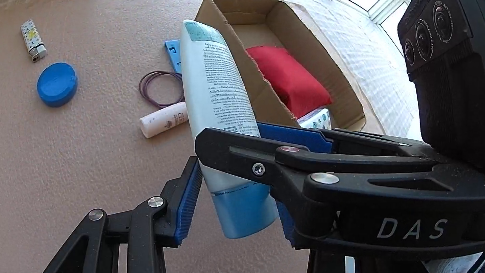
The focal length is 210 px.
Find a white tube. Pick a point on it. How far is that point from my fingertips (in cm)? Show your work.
Where the fingertips would meet: pixel (235, 161), depth ≈ 13.1 cm
White tube: pixel (173, 115), depth ≈ 19.6 cm
Forward = object depth - fingertip depth = 19.6 - 13.1 = 6.5 cm
Right of the fingertips ≈ -6.0 cm
Down from the fingertips ≈ -2.7 cm
Distance = sqrt(forward^2 + right^2 + down^2) = sqrt(6.5^2 + (-6.0)^2 + (-2.7)^2) = 9.2 cm
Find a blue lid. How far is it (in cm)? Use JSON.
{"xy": [245, 208], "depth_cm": 10.0}
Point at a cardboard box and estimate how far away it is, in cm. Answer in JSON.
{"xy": [248, 20], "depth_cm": 34.5}
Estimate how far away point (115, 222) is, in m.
0.064
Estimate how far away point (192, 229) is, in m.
0.166
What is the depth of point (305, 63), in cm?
34.6
